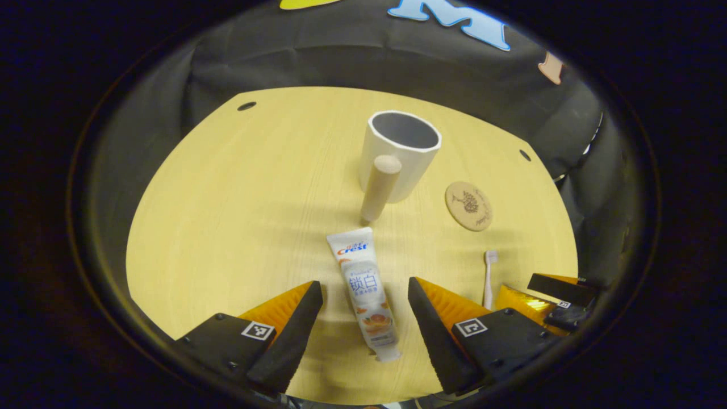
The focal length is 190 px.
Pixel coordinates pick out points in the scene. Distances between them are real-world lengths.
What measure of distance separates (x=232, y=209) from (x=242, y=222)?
0.089 ft

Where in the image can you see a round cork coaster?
(468, 205)

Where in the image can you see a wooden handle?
[379,187]

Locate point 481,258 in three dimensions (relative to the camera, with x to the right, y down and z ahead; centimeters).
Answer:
(16.1, 7.8, 19.9)

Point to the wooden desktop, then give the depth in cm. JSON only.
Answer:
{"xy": [238, 216], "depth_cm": 18.0}

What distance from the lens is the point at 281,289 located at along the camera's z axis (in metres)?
0.150

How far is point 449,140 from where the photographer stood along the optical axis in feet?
1.093

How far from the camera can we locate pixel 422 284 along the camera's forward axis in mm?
121

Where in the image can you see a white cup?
[400,154]

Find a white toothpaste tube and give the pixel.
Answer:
(364, 291)

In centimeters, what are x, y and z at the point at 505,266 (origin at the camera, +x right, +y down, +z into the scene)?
(21.0, 9.8, 19.2)

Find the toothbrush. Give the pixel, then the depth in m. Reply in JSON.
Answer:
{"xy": [488, 290], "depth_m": 0.168}

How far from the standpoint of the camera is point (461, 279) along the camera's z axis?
0.598ft

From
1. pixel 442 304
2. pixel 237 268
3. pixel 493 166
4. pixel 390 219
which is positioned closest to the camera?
pixel 442 304

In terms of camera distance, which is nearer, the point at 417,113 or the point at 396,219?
the point at 396,219

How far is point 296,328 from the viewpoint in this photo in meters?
0.073

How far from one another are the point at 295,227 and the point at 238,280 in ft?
0.314

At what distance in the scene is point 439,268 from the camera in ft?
0.618

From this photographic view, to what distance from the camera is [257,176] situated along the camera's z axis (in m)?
0.213

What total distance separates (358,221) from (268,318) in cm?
15.0

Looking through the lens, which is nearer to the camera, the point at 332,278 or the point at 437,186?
the point at 332,278

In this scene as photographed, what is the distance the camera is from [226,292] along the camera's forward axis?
13.1 centimetres

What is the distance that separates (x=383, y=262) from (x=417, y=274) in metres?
0.043
